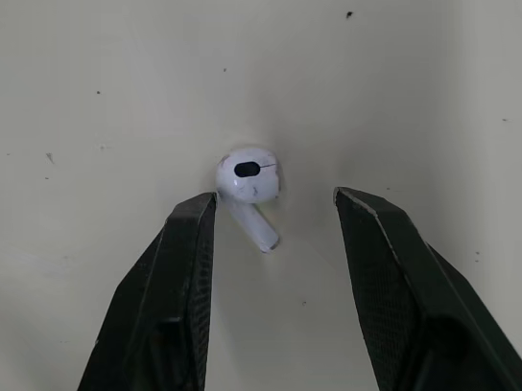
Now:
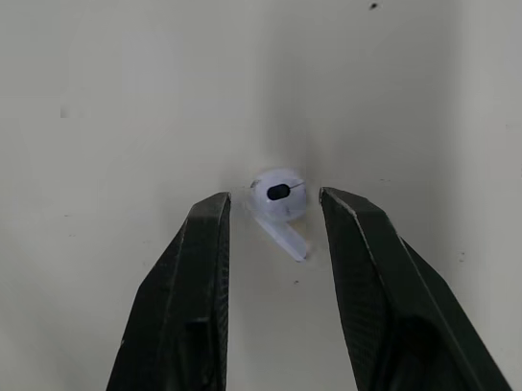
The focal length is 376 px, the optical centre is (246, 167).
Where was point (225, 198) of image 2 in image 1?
[210, 198]
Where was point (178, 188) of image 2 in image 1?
[164, 196]
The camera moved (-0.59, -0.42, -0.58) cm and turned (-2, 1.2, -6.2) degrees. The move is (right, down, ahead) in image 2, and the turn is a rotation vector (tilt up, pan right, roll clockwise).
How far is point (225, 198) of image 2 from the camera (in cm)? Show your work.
In image 1: (210, 198)
Lens distortion: small
Without the rotation = (210, 198) rotated by (2, -1.2, 6.2) degrees = (200, 180)
Parallax in x = 200 - 225 = -25 px
Pixels from centre = 200 - 246 = -46 px
Depth = (focal length * move right - pixels from centre * move ahead) / parallax = (376 * (-0.59) - (-46) * (-0.58)) / (-25) = (-221.84 - 26.68) / (-25) = -248.52 / (-25) = 9.9 cm
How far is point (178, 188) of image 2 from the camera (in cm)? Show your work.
In image 1: (164, 196)
Lens distortion: small
Without the rotation = (164, 196) rotated by (2, -1.2, 6.2) degrees = (154, 173)
Parallax in x = 154 - 178 = -24 px
Pixels from centre = 154 - 246 = -92 px
Depth = (focal length * move right - pixels from centre * move ahead) / parallax = (376 * (-0.59) - (-92) * (-0.58)) / (-24) = (-221.84 - 53.36) / (-24) = -275.2 / (-24) = 11.5 cm
